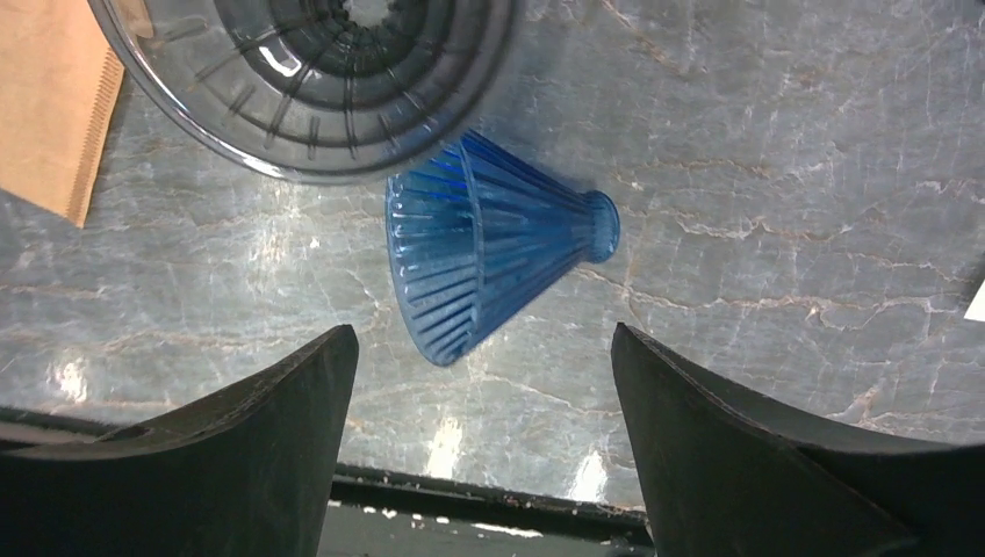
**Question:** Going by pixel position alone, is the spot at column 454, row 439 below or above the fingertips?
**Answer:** below

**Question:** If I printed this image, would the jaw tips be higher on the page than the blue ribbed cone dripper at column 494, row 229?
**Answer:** no

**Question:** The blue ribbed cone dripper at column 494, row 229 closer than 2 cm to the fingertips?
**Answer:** no

